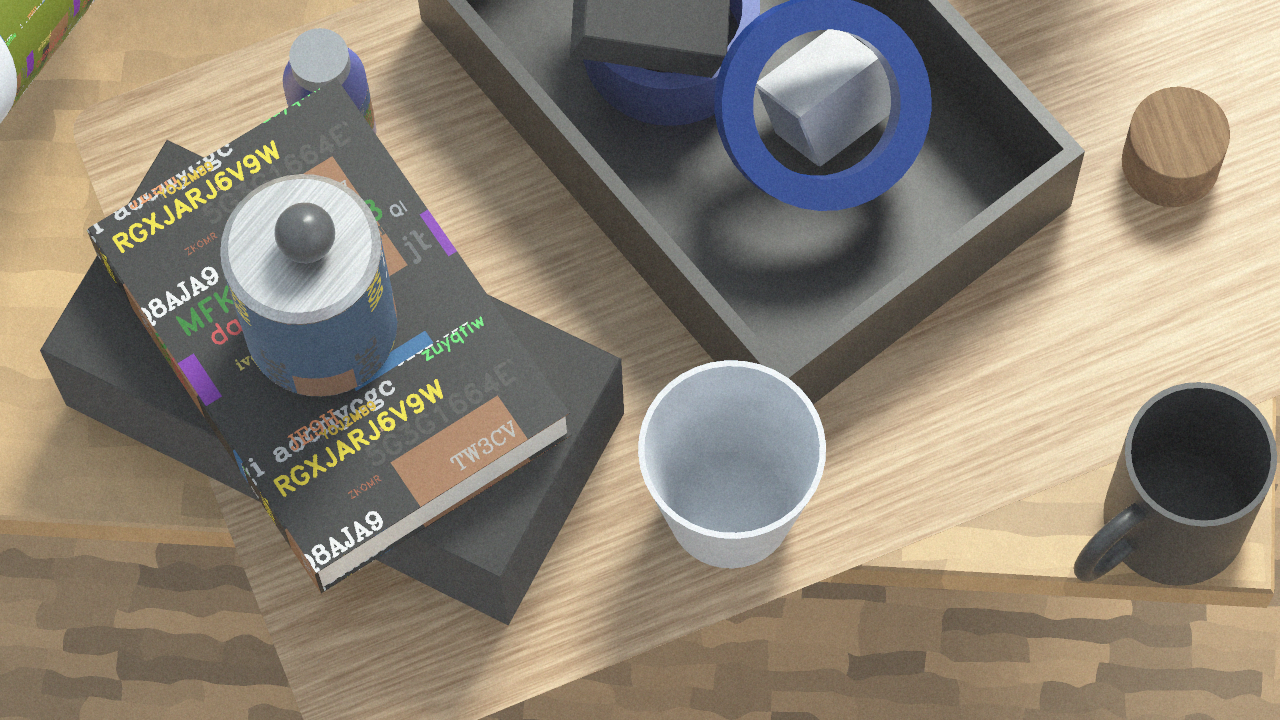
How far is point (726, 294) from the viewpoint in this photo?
196.7 centimetres

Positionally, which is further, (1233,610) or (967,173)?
(1233,610)

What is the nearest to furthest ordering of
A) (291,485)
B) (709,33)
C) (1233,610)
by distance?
(291,485) < (709,33) < (1233,610)

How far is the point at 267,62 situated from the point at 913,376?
38.4cm

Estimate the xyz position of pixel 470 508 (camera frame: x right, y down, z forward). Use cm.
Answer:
(-8.3, 7.2, 184.3)

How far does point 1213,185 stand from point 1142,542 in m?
0.219

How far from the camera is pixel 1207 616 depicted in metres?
2.545

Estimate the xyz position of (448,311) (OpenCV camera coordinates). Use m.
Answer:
(-0.093, -0.024, 1.841)

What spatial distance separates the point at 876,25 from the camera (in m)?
1.912

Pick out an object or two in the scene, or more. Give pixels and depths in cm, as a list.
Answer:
- can [316, 302]: 172.6 cm
- ball [304, 232]: 170.9 cm

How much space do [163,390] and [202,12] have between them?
0.850 ft

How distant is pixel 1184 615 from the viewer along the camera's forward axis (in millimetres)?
2545

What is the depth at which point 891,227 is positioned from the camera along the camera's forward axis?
1978 millimetres

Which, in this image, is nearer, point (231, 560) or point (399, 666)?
point (399, 666)

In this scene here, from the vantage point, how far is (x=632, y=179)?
6.526 feet

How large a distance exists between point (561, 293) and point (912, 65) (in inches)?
8.64

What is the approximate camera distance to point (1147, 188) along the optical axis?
1.971m

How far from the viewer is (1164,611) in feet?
8.354
